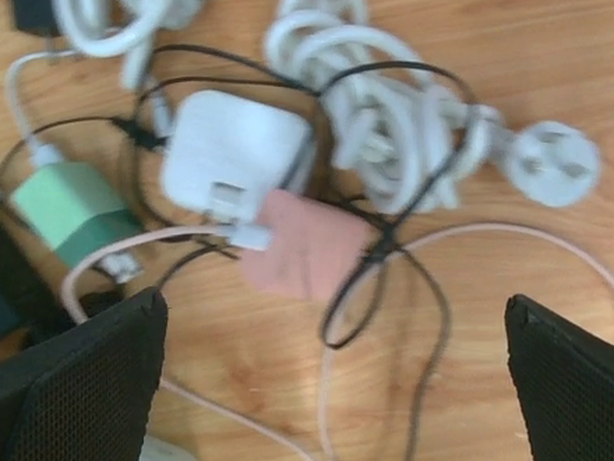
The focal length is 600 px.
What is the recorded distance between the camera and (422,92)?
0.256m

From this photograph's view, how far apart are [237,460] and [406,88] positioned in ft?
0.673

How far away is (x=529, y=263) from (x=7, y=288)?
0.245m

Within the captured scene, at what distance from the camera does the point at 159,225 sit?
302mm

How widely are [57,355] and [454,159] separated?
17.9 cm

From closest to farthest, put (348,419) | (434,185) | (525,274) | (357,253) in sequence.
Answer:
(434,185)
(357,253)
(525,274)
(348,419)

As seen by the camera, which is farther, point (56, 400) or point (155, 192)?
point (155, 192)

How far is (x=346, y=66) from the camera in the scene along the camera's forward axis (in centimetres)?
24.2

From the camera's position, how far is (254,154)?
0.878ft

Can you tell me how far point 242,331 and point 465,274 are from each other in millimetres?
114

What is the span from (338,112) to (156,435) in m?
0.195

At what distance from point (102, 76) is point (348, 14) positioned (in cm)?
12.3

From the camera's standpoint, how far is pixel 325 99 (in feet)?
0.813

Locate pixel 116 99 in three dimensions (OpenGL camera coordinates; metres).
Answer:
(-0.092, 0.063, -0.296)

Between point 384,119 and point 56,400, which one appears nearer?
point 56,400

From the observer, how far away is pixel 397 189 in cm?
25.2

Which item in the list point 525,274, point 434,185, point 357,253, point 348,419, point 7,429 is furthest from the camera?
point 348,419

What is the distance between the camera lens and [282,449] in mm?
312

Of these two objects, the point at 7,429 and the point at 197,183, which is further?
the point at 197,183

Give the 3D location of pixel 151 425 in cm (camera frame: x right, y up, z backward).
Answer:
(-8.1, -10.2, -32.0)

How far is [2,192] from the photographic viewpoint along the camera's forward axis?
1.016ft

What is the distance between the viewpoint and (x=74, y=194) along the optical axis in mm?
266

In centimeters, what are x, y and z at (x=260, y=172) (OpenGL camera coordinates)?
(-2.0, 2.5, -26.6)
